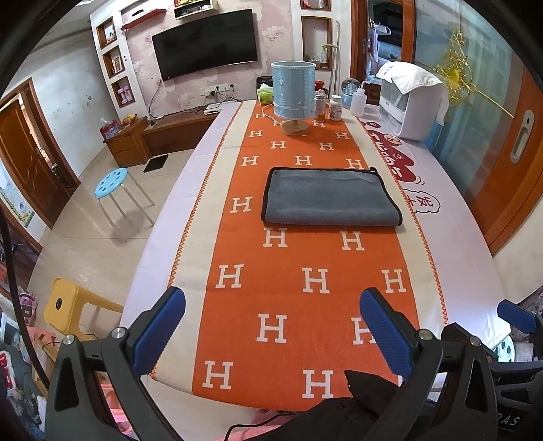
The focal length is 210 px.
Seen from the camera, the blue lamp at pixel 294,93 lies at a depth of 52 centimeters.
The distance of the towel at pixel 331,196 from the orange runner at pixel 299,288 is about 22 centimeters.
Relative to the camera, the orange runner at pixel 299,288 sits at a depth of 34 centimeters.
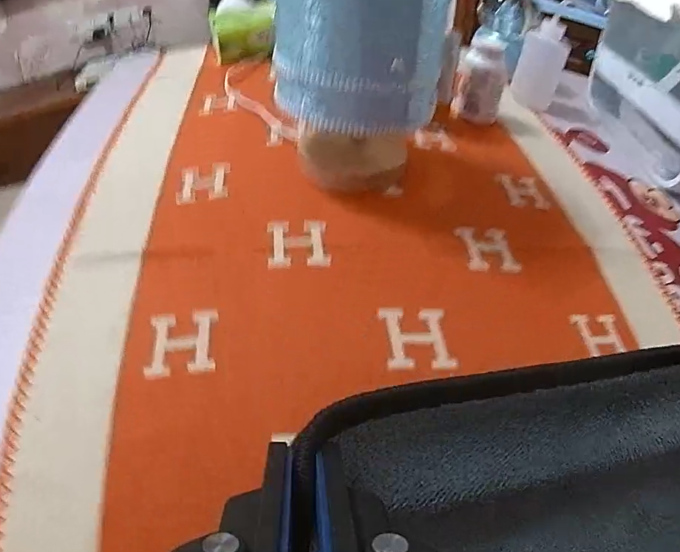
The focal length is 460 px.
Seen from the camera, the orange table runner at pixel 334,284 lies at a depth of 31 centimeters.
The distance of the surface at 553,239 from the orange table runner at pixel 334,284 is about 20 centimeters.
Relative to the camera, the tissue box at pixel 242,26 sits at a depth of 57 centimeters.
